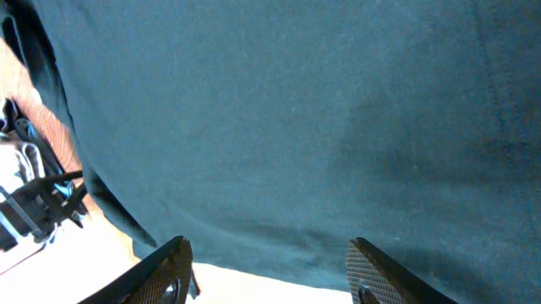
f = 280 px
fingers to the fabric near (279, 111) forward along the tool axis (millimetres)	116
